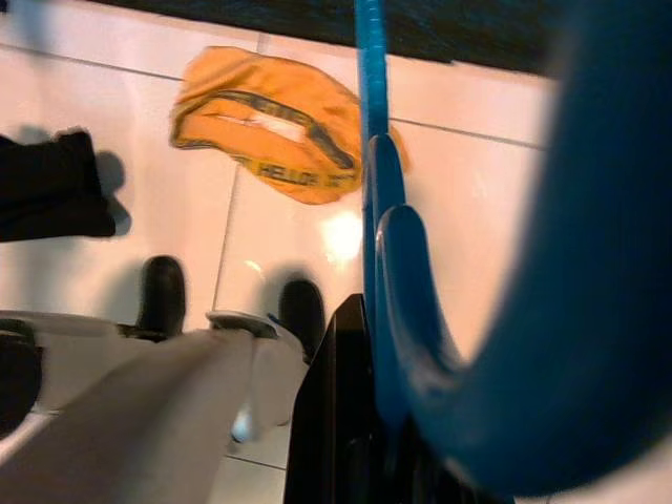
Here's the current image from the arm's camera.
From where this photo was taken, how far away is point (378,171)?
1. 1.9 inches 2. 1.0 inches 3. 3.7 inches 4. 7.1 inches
3
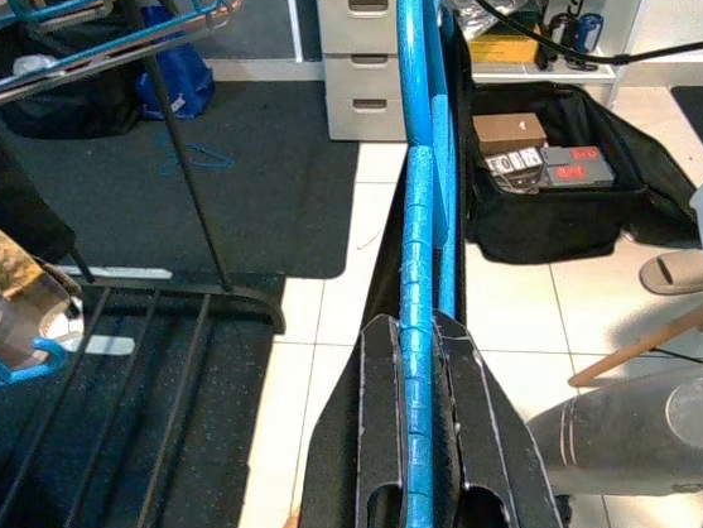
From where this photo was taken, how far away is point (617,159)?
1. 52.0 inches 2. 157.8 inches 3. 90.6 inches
1
